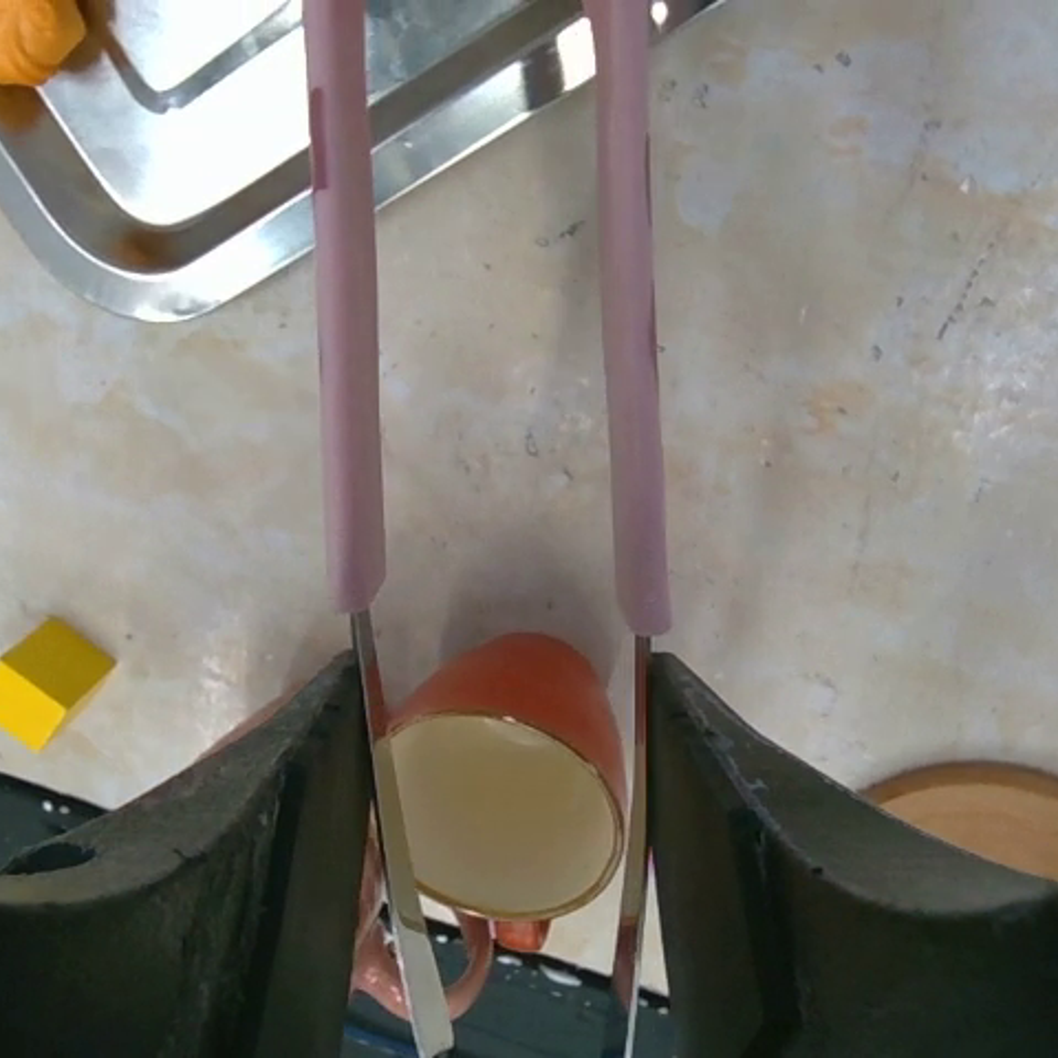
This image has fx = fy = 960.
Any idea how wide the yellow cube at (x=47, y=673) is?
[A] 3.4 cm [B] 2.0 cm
[A] 3.4 cm

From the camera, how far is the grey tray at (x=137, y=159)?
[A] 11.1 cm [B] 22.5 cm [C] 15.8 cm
[B] 22.5 cm

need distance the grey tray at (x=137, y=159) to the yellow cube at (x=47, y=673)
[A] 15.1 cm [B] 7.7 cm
[A] 15.1 cm

